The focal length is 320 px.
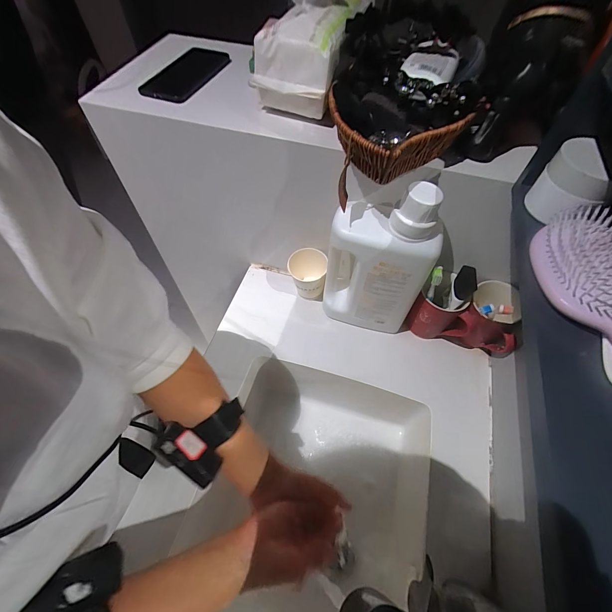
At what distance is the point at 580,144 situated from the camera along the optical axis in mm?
303

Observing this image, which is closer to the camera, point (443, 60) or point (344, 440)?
point (443, 60)

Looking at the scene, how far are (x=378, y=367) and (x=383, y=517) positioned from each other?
0.245m

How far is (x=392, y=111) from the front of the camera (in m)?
0.388

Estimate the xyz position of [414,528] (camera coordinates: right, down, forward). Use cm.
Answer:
(17.2, 35.1, 50.1)

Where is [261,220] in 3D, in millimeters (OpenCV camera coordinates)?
(-82, -157, 582)

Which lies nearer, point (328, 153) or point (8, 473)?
point (8, 473)

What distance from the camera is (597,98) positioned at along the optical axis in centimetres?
28.6

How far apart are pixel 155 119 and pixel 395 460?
27.16 inches

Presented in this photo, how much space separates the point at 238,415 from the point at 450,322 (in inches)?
15.08

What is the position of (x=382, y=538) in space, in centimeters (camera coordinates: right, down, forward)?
(11.8, 36.2, 49.3)

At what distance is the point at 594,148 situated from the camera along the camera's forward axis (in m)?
0.306

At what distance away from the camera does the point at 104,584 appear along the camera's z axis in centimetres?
26.0

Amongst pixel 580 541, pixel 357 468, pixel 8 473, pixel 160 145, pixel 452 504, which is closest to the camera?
pixel 580 541

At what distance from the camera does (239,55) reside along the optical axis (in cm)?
56.1

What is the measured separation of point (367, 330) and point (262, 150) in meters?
0.365

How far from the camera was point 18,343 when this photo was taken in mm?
207

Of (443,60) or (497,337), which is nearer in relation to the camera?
(443,60)

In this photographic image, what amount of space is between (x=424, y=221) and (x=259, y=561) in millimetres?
429

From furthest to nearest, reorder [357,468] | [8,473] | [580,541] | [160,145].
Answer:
[357,468]
[160,145]
[8,473]
[580,541]

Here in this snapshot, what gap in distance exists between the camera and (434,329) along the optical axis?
0.576 metres

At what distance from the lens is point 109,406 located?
286 millimetres

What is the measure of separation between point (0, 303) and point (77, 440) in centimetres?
12.5
